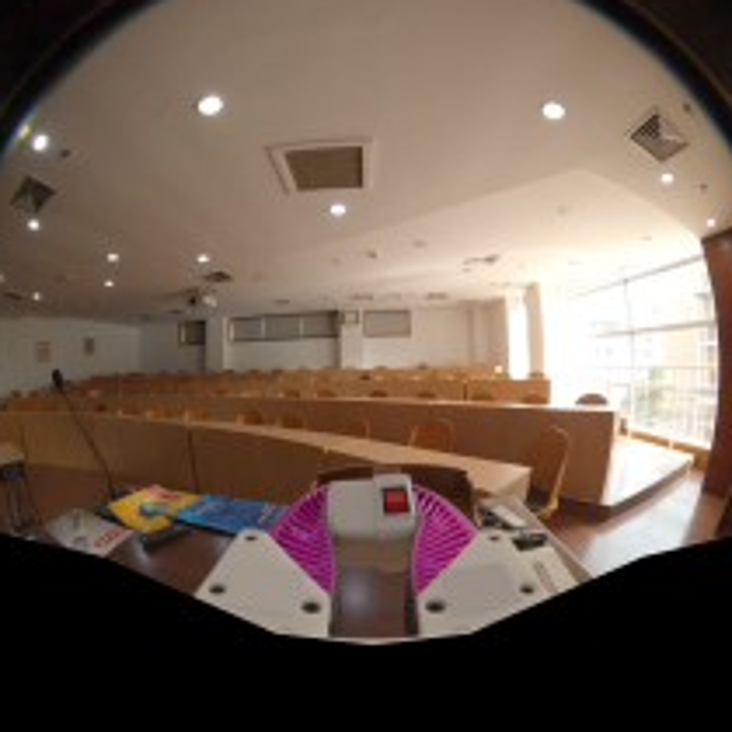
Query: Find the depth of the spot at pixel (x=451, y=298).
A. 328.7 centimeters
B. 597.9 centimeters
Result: B
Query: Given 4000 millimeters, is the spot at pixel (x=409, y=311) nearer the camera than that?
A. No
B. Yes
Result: A
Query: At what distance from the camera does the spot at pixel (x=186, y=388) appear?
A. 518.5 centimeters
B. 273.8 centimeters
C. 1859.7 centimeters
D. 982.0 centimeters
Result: A
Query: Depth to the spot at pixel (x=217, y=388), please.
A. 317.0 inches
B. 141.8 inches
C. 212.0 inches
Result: C
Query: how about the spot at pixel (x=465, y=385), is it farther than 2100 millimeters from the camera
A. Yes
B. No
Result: A
